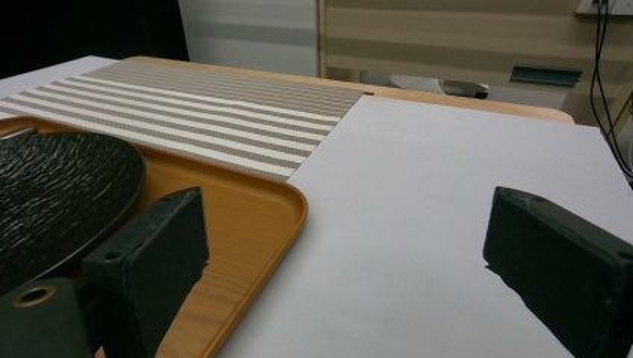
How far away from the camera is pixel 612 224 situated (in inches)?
8.80

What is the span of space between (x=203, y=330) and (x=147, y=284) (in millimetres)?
113

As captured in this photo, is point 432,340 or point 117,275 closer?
point 117,275

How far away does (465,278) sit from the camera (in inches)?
7.42

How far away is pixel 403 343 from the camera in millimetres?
158

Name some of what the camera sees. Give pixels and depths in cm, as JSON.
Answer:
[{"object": "plate", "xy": [51, 194], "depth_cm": 24.4}]

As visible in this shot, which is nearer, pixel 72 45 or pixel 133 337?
pixel 133 337

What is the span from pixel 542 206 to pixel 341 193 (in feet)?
0.594

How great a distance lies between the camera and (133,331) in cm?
6.3

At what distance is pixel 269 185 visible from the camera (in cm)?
24.9

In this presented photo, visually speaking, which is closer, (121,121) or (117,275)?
(117,275)

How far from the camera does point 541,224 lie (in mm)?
74

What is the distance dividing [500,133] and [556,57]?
112.6 cm

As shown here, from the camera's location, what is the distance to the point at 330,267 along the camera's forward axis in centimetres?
19.7

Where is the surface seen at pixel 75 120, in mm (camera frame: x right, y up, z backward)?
(-281, 68, -376)

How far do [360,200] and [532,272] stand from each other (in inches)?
6.74

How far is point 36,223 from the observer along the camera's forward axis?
22.1cm

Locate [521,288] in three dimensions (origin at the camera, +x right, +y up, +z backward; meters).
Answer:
(0.053, -0.028, -0.083)
